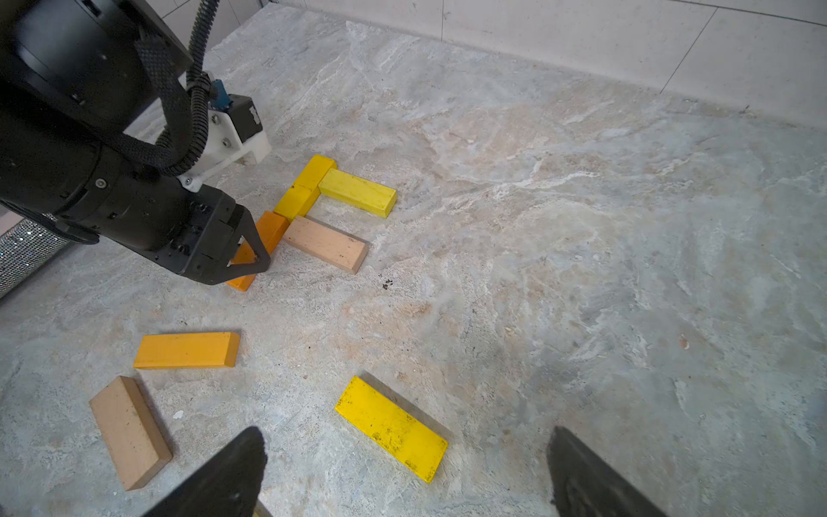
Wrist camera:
<question>The yellow block @ (377, 417) — depth (m)?</question>
<answer>0.235m</answer>
<question>What's your best estimate of how long the yellow block @ (377, 417) is (m)?</question>
<answer>0.091m</answer>
<question>Range to the yellow side bar @ (354, 191) (m)?</question>
<answer>0.337m</answer>
